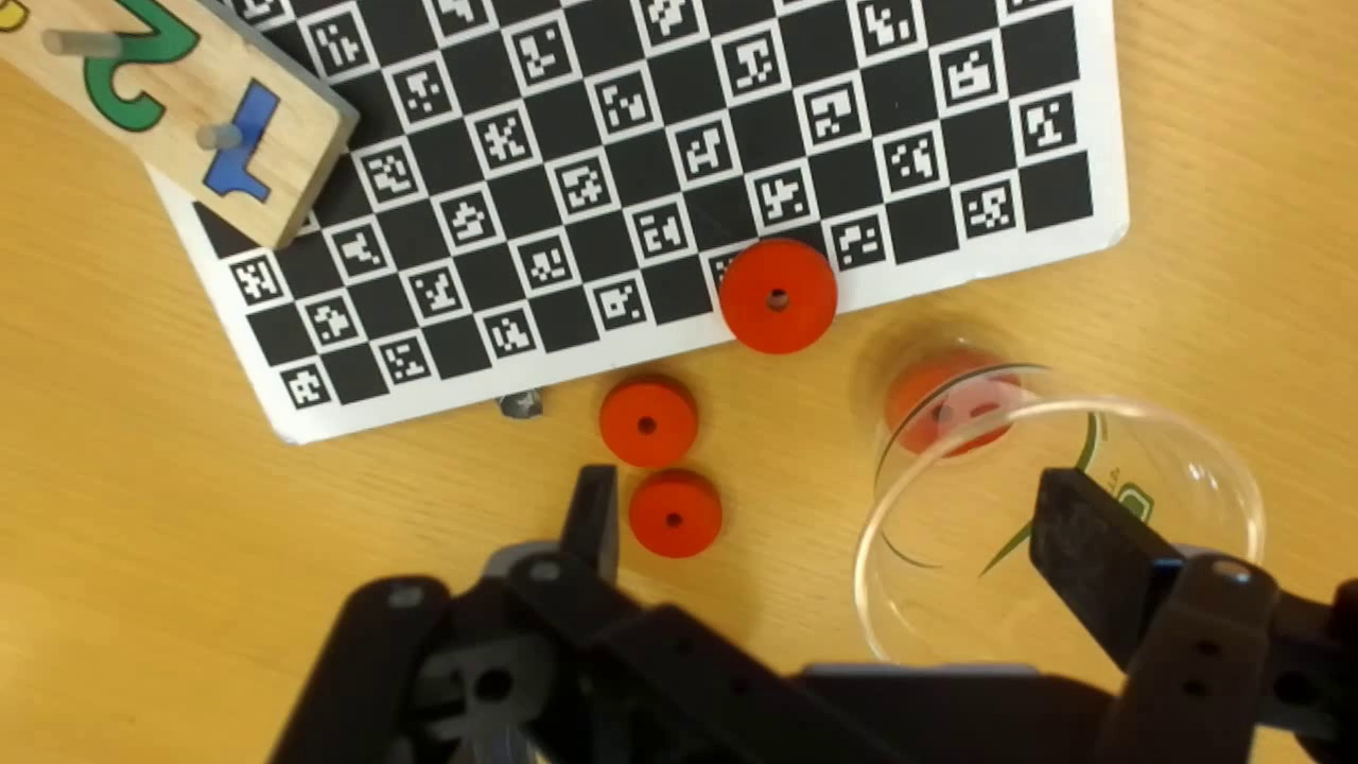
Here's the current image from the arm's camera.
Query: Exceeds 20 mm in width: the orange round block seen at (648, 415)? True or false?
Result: true
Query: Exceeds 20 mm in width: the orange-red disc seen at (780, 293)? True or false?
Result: true
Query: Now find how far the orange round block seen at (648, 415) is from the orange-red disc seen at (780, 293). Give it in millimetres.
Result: 69
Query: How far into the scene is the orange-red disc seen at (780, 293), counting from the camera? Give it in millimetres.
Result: 252
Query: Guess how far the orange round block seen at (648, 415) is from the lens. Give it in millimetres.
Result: 287
